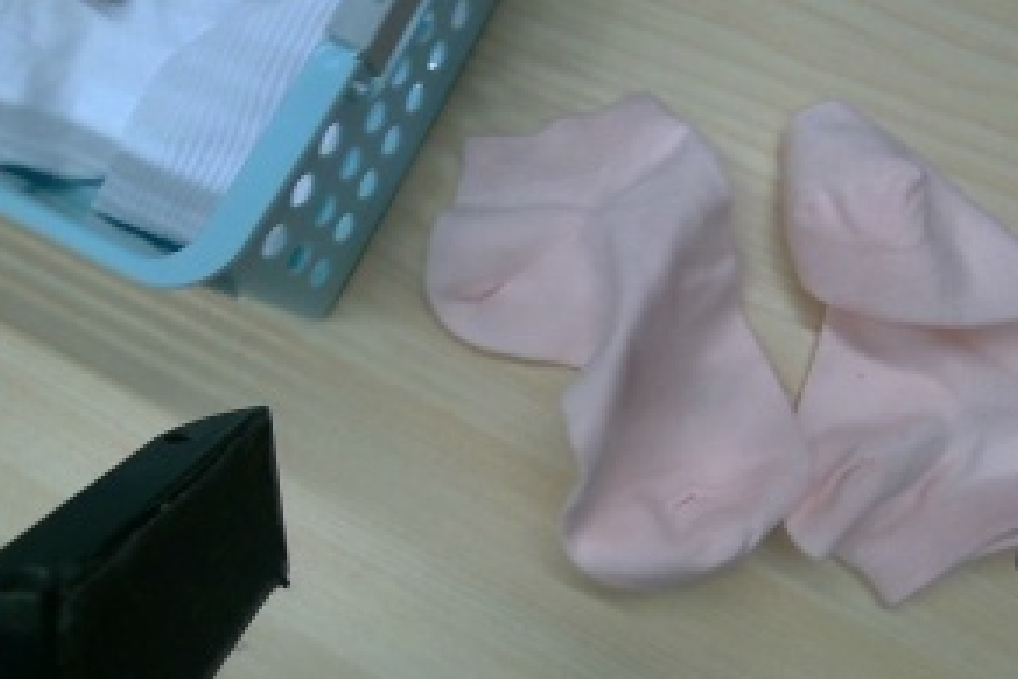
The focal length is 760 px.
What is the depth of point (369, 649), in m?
0.23
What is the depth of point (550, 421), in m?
0.24
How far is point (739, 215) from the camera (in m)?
0.24
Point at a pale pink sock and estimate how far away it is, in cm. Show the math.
Pixel: (582, 274)
Edges: (545, 130), (678, 580)
Apparent size = √((678 − 545)² + (580 − 130)²) = 469 px
Actual size ≈ 14.8 cm
Depth = focal length × actual size ÷ apparent size = 760 × 14.8 ÷ 469 = 24.0 cm
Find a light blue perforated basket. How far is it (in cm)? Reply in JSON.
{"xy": [393, 36], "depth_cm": 17.3}
